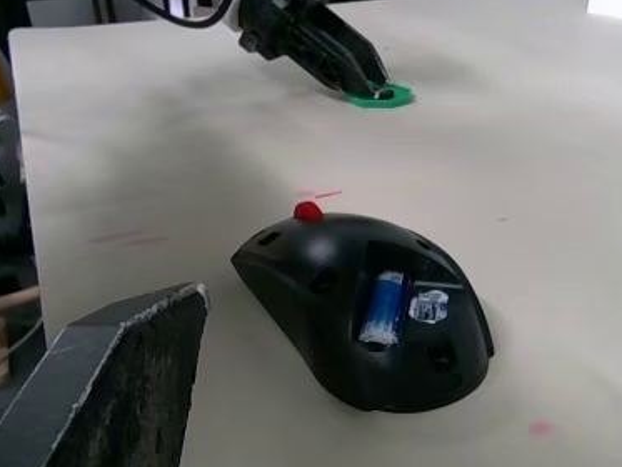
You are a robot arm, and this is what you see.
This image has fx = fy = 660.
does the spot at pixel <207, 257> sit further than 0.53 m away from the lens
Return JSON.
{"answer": false}
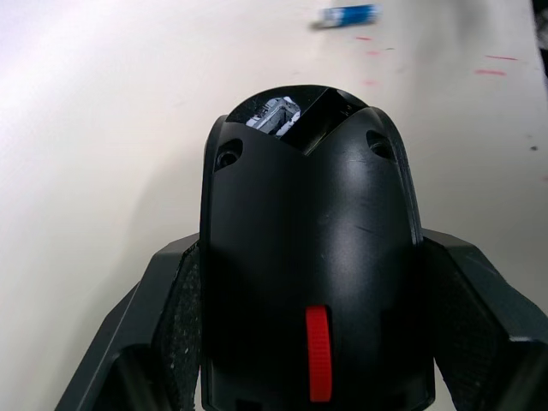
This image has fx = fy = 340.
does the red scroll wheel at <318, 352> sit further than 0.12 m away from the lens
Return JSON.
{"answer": false}
